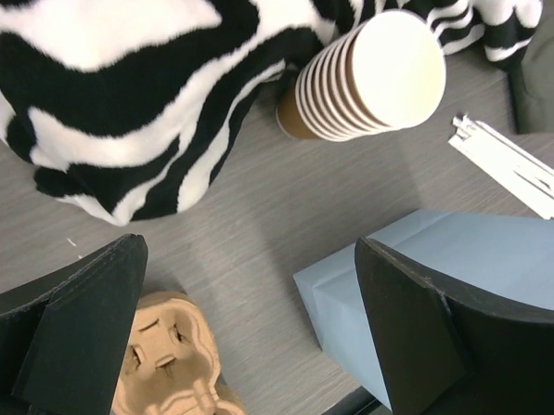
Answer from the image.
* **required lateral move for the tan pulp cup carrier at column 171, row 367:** left
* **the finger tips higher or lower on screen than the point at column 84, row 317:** higher
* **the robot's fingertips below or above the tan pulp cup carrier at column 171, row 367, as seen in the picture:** above
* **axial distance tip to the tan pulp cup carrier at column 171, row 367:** 2.1 cm
